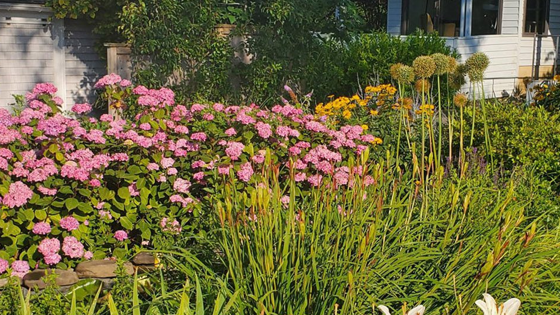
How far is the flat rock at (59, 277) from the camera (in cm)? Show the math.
Edge pixels: (21, 279), (79, 279)
Actual size ≈ 33.1 cm
Apparent size = 79 - 21 = 58 px
Focal length ≈ 850 px
Distance = focal length · actual size / apparent size = 850 · 33.1 / 58 = 485.1 cm
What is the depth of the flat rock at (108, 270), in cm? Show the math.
Edge pixels: (74, 270), (134, 267)
Actual size ≈ 35.0 cm
Apparent size = √((134 - 74)² + (270 - 267)²) = 60 px
Distance = focal length · actual size / apparent size = 850 · 35.0 / 60 = 495.8 cm
